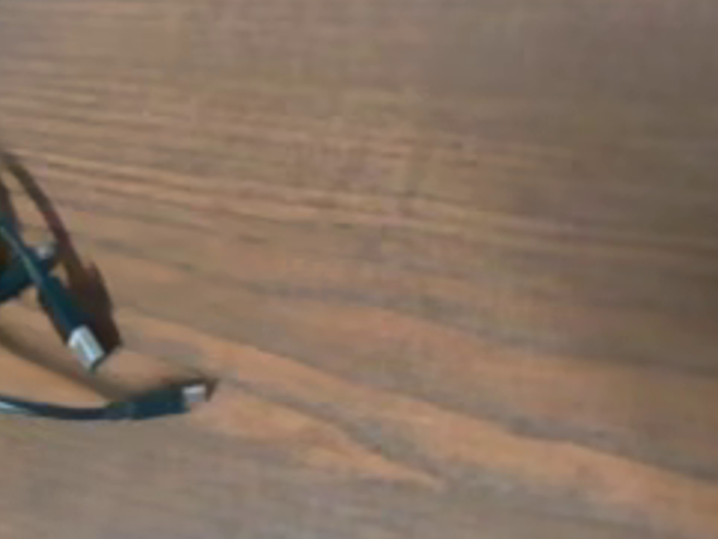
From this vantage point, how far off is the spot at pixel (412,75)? 0.341 metres.
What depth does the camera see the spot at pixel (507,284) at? 0.309 metres.
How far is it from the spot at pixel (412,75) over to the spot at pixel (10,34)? 0.165 metres.
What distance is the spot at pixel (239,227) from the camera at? 0.332 metres.
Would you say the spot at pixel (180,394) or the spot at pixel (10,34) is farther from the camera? The spot at pixel (10,34).
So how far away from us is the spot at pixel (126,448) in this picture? 0.311 metres.
